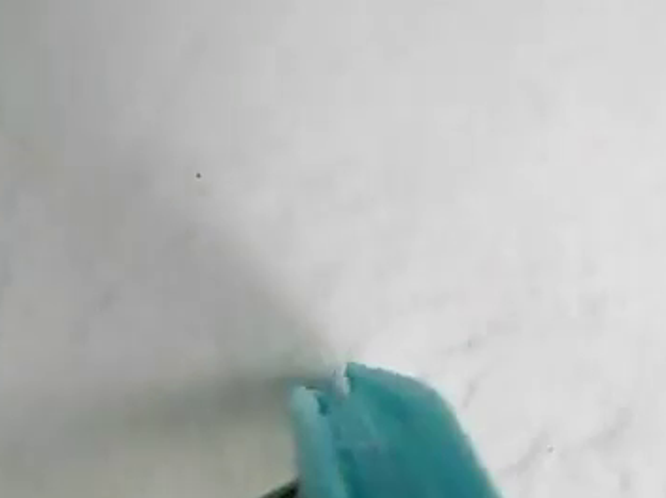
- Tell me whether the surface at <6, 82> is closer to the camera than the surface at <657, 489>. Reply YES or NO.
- YES.
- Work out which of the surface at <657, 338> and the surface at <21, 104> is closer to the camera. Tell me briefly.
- The surface at <21, 104> is the nearer one.
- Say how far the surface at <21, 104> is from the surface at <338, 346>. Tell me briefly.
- Roughly 4.2 inches in a straight line.
